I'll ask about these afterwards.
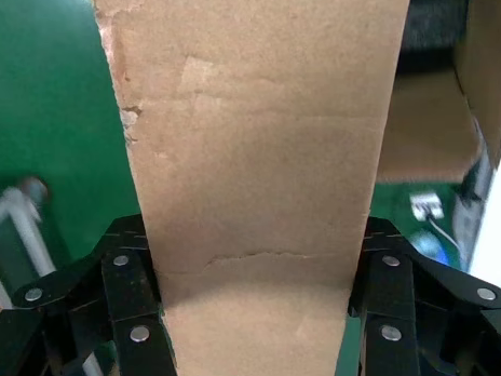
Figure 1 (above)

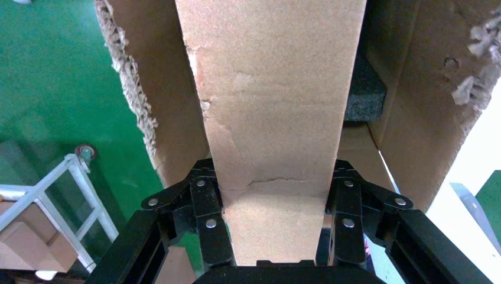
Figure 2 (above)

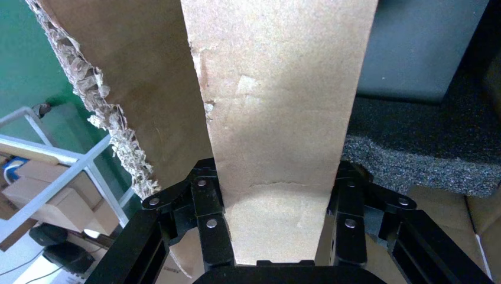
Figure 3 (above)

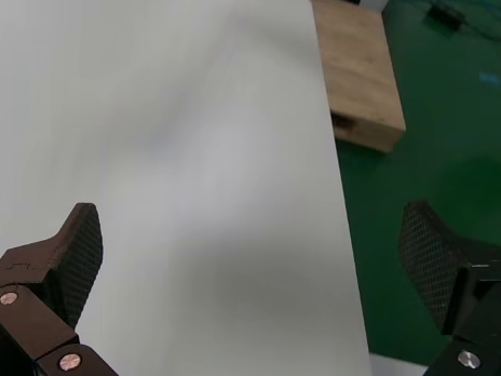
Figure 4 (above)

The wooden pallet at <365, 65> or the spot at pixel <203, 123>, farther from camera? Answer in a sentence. Between the wooden pallet at <365, 65> and the spot at pixel <203, 123>, the greater distance from the camera belongs to the wooden pallet at <365, 65>.
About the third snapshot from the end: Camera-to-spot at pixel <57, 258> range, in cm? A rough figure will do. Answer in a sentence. The spot at pixel <57, 258> sits 107 centimetres from the camera.
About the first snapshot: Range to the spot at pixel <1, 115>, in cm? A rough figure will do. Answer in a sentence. The camera depth at the spot at pixel <1, 115> is 137 centimetres.
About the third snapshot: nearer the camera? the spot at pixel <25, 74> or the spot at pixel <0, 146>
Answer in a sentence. In the comparison between the spot at pixel <25, 74> and the spot at pixel <0, 146>, the closer to the camera is the spot at pixel <0, 146>.
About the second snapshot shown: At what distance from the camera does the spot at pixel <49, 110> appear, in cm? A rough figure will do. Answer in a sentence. The spot at pixel <49, 110> appears at a camera distance of 118 centimetres.
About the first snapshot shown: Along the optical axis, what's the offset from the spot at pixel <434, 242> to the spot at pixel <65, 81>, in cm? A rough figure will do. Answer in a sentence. The offset in depth of the spot at pixel <65, 81> relative to the spot at pixel <434, 242> is 20 centimetres.
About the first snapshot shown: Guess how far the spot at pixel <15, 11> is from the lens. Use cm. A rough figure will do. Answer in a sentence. The spot at pixel <15, 11> appears at a camera distance of 117 centimetres.
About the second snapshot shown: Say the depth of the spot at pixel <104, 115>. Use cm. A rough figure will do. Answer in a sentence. The distance between the lens and the spot at pixel <104, 115> is 117 centimetres.
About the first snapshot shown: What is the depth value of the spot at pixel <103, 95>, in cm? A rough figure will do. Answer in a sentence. The depth of the spot at pixel <103, 95> is 126 centimetres.
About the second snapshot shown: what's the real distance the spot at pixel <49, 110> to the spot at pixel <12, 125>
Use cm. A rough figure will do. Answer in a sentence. From the spot at pixel <49, 110> to the spot at pixel <12, 125> it is 26 centimetres.
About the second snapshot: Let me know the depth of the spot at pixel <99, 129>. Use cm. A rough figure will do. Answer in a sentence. The spot at pixel <99, 129> sits 122 centimetres from the camera.
